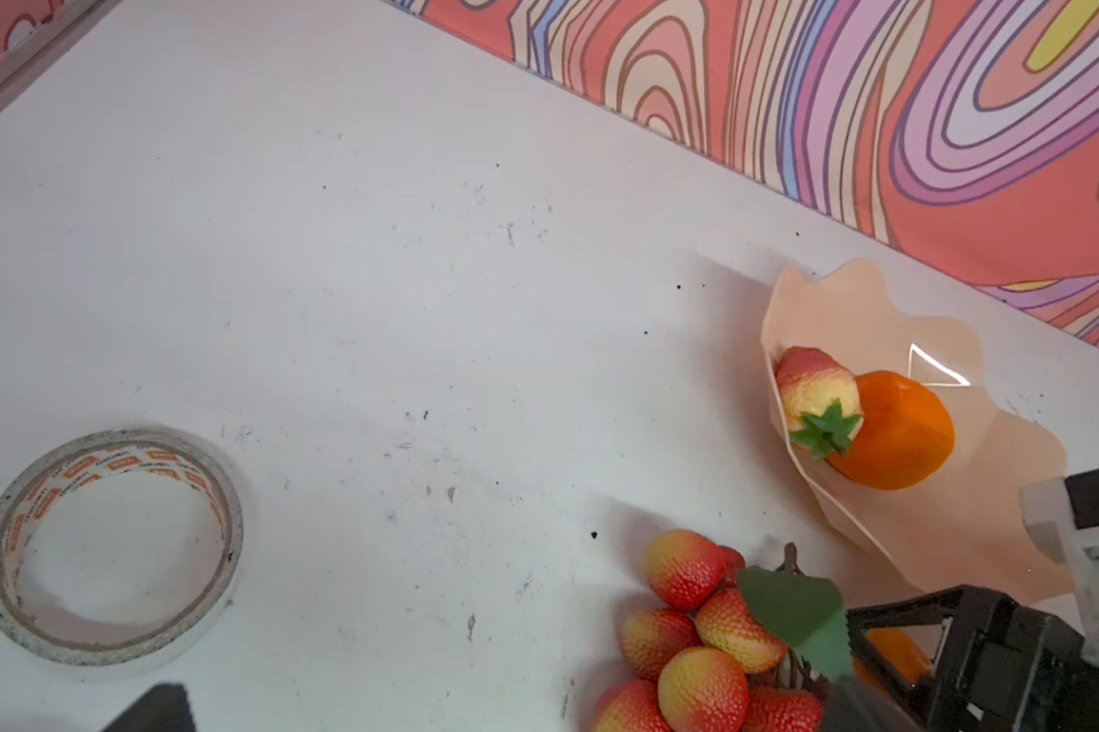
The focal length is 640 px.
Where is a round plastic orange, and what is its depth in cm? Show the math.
Location: (900, 450)
Edge pixels: (862, 422), (949, 454)
Size in the image = sqrt((949 - 862)^2 + (454 - 422)^2) = 93 px
Physical size ≈ 6.0 cm
Depth = focal length * physical size / size in the image = 640 * 6.0 / 93 = 41.3 cm
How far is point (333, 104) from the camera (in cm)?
47.3
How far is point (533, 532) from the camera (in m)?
0.348
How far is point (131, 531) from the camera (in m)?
0.278
